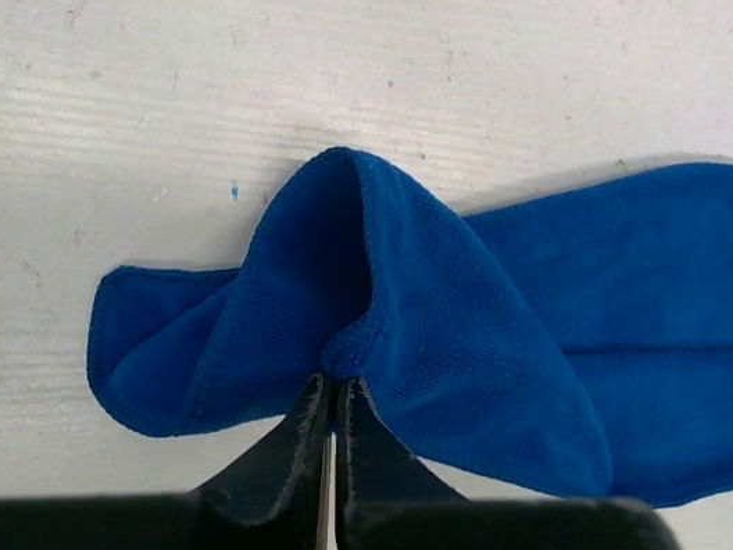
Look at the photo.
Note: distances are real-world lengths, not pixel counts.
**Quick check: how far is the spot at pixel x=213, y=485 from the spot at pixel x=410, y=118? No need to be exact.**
15 centimeters

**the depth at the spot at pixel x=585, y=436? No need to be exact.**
22 centimeters

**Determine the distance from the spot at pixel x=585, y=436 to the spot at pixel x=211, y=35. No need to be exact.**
21 centimeters

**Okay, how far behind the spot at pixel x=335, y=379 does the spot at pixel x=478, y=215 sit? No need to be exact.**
7 centimeters

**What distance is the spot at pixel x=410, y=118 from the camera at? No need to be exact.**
20 centimeters

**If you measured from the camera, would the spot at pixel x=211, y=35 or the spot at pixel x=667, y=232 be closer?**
the spot at pixel x=211, y=35

